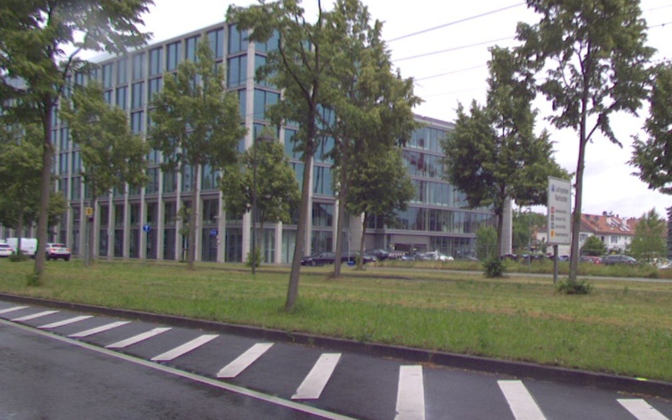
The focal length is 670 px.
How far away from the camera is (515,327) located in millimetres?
9663

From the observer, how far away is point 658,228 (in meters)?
54.8

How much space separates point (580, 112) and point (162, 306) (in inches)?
514

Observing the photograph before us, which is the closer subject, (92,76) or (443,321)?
(443,321)

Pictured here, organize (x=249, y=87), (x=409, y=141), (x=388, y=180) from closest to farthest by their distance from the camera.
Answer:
1. (x=409, y=141)
2. (x=388, y=180)
3. (x=249, y=87)

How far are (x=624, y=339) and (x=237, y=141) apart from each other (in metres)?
27.0

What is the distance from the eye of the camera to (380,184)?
129ft

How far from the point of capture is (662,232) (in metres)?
55.7

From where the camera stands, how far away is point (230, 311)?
11787mm

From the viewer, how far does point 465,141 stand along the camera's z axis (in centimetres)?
3421

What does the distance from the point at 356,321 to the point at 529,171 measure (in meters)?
24.4

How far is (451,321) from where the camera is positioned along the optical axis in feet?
33.3

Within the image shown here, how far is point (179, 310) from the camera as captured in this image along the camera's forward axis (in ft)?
38.9

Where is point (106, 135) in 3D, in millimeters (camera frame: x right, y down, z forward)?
(-12424, -3936, 38612)

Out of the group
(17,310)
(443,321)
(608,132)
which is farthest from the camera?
(608,132)

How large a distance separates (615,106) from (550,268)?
25.3 metres

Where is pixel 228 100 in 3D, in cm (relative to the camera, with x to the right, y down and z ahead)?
(-495, -495, 3237)

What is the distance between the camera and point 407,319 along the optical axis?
10.2 m

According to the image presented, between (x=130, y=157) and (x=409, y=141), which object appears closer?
(x=409, y=141)

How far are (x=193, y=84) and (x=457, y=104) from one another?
13026 millimetres

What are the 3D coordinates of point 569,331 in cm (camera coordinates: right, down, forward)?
(341, 172, 942)

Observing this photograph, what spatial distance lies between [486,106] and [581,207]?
17.1m
